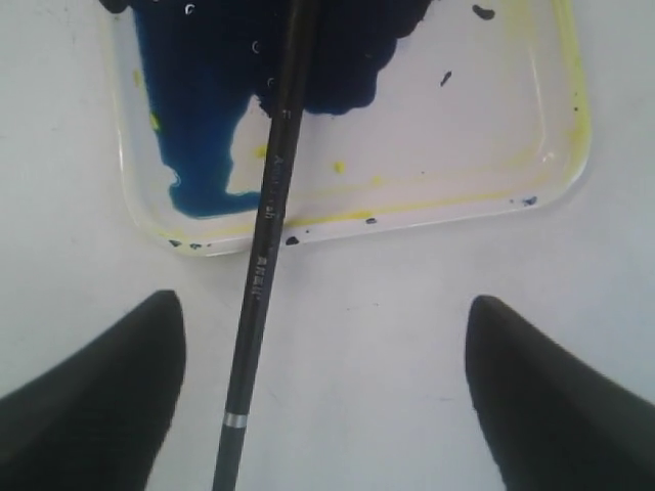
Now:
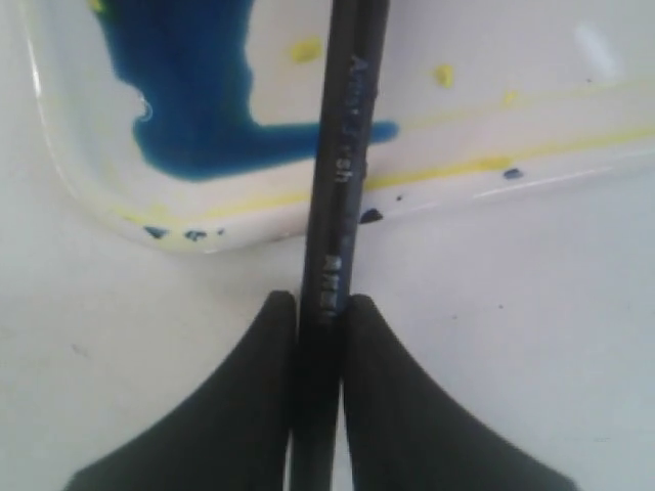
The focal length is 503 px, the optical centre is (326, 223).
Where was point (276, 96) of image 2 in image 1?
[245, 174]
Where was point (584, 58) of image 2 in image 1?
[417, 161]
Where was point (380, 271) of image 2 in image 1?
[298, 274]
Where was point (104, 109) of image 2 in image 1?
[155, 177]
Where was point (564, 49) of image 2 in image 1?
[405, 155]
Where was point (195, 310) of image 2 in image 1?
[192, 289]
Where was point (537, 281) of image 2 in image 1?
[390, 286]
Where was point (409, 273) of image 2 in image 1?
[315, 276]
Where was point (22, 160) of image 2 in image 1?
[109, 202]
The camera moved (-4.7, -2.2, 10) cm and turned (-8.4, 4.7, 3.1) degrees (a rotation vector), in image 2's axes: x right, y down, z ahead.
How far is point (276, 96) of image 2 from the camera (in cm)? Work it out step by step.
Match in image 1: (245, 174)
Lens distortion: small
Corrected for the turn = (245, 174) rotated by (8.4, -4.7, -3.1) degrees = (195, 102)
Parallax in x = 195 - 276 = -81 px
Pixels from centre = 195 - 326 = -131 px
Depth = (focal length * move right - pixels from centre * move ahead) / parallax = (503 * (-4.7) - (-131) * 10) / (-81) = (-2364.1 - (-1310)) / (-81) = -1054.1 / (-81) = 13.0 cm
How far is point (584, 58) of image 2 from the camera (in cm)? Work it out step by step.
Match in image 1: (417, 161)
Lens distortion: small
Corrected for the turn = (417, 161) rotated by (8.4, -4.7, -3.1) degrees = (371, 81)
Parallax in x = 371 - 584 = -213 px
Pixels from centre = 371 - 326 = 45 px
Depth = (focal length * move right - pixels from centre * move ahead) / parallax = (503 * (-4.7) - 45 * 10) / (-213) = (-2364.1 - 450) / (-213) = -2814.1 / (-213) = 13.2 cm
